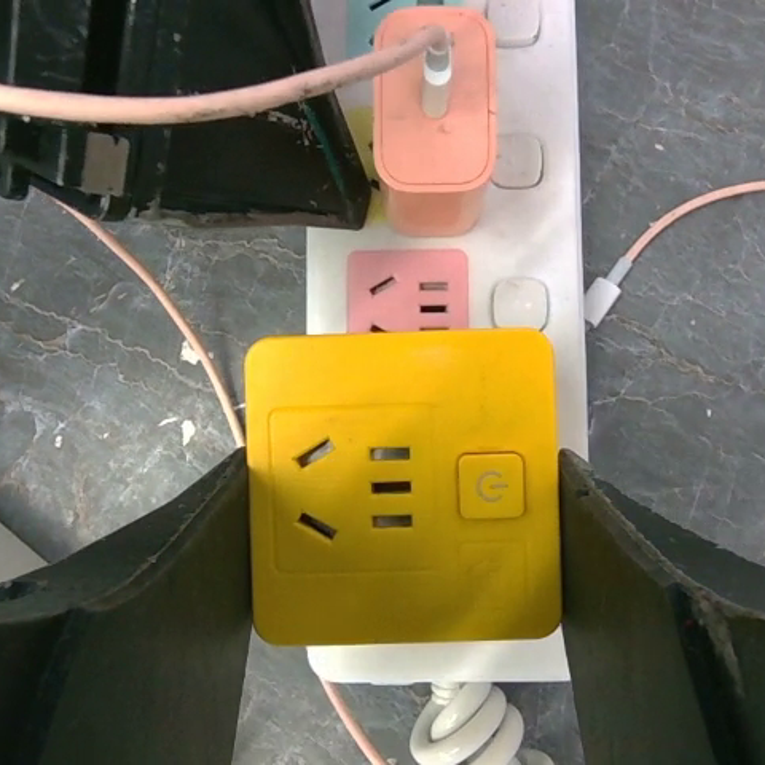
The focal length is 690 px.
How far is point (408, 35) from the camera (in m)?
0.153
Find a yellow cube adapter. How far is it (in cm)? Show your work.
Position in the image: (402, 450)
Opposite edges: (398, 334), (408, 641)
Size in the image = √((408 - 398)² + (641 - 334)²) = 307 px
Physical size ≈ 5.6 cm
Depth = focal length × physical size / size in the image = 690 × 5.6 / 307 = 12.6 cm
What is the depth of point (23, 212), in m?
0.228
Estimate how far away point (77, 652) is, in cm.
6.4
